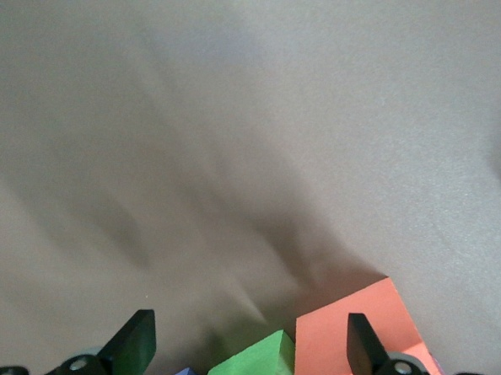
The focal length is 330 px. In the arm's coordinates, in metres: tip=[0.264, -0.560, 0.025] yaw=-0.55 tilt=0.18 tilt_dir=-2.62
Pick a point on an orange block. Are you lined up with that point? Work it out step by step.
Orange block: at (323, 374)
Going straight down, the gripper lands at: (260, 295)
Gap right in the picture ≈ 0.035 m
Gap up in the picture ≈ -0.011 m
Picture right, in the arm's axes = (cos(yaw), sin(yaw)) = (cos(-0.55), sin(-0.55)) = (0.853, -0.523)
Picture up, in the arm's axes = (-sin(yaw), cos(yaw)) = (0.523, 0.853)
Move = gap right × picture right + gap up × picture up = 0.035 × (0.853, -0.523) + (-0.011) × (0.523, 0.853) = (0.024, -0.028) m
Target = tip + move = (0.264, -0.560) + (0.024, -0.028) = (0.288, -0.588) m
Distance to move = √(0.024² + (-0.028)²) = 0.037 m
Lined up (within 0.02 m)? 0.037 ≥ 0.02, so no
